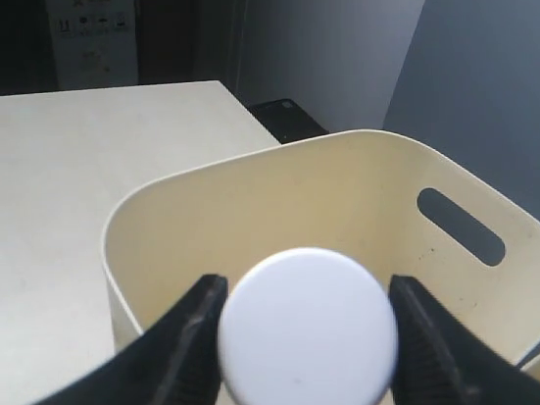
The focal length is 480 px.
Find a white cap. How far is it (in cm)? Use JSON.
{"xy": [306, 338], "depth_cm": 9.2}
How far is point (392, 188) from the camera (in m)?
0.37
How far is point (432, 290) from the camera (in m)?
0.37
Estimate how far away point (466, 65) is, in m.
0.68
